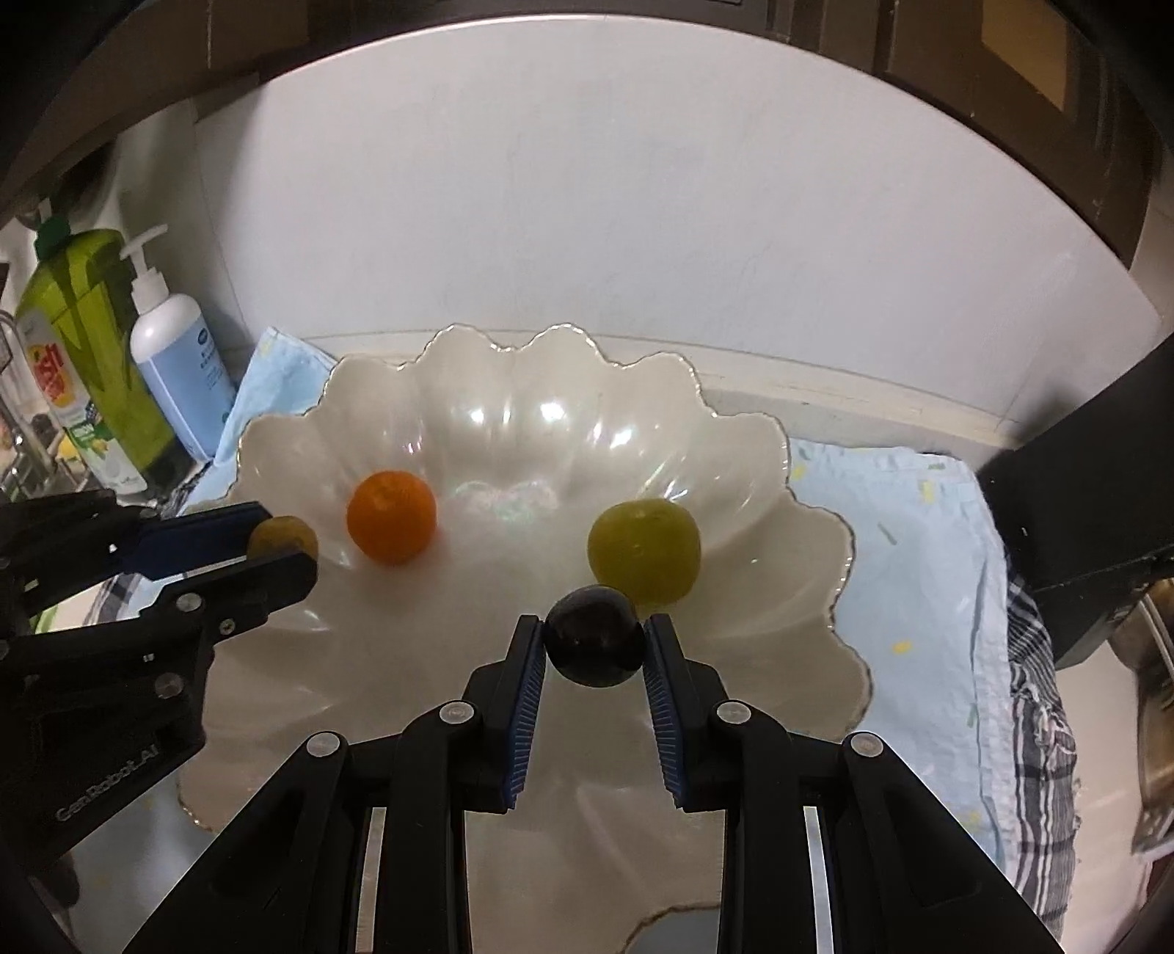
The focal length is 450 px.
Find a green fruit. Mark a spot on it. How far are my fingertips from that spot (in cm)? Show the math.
Where the fingertips would meet: pixel (597, 629), depth ≈ 12.9 cm
Green fruit: pixel (642, 544), depth ≈ 17.6 cm
Forward = object depth − fingertip depth = 17.6 − 12.9 = 4.7 cm
Right of the fingertips ≈ 1.8 cm
Down from the fingertips ≈ -2.1 cm
Straight-line distance = √(forward² + right² + down²) = √(4.7² + 1.8² + (-2.1)²) = 5.5 cm
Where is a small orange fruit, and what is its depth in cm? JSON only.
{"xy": [393, 505], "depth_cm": 19.1}
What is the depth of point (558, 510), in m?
0.232
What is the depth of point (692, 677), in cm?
9.2
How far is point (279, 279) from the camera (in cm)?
21.4
